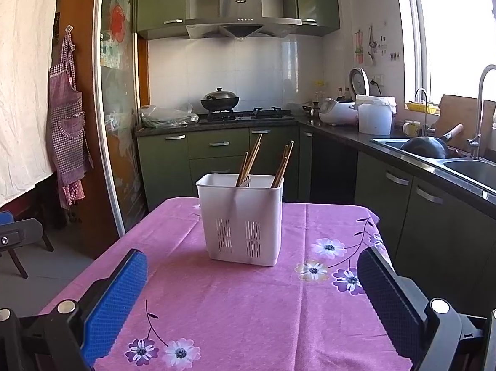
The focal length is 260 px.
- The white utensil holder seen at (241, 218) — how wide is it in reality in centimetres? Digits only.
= 13.9
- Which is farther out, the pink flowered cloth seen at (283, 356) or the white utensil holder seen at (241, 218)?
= white utensil holder
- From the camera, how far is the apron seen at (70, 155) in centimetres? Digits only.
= 121.6
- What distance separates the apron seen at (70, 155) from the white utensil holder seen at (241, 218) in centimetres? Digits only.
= 128.7
